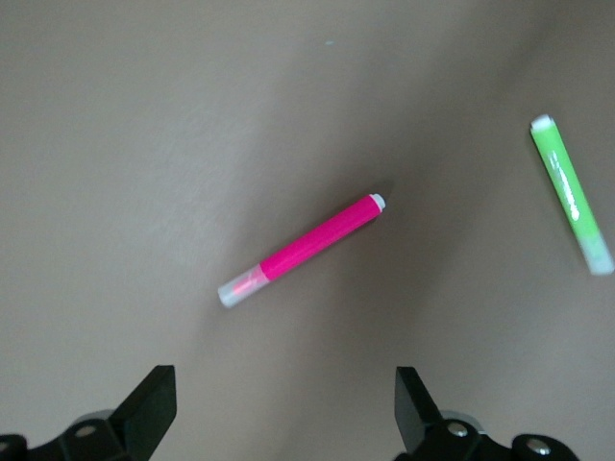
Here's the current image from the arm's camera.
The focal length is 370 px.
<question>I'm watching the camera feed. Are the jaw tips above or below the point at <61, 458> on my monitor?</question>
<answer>Above.</answer>
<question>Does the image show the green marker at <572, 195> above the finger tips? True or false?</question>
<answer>True.</answer>
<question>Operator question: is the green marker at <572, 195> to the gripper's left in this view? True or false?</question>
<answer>False.</answer>
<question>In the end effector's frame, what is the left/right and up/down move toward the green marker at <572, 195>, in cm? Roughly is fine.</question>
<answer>Right 19 cm and up 8 cm.</answer>
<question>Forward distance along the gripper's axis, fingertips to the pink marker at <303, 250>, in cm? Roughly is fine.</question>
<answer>~9 cm.</answer>
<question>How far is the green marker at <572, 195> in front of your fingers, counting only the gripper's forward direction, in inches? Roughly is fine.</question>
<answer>~4 in.</answer>
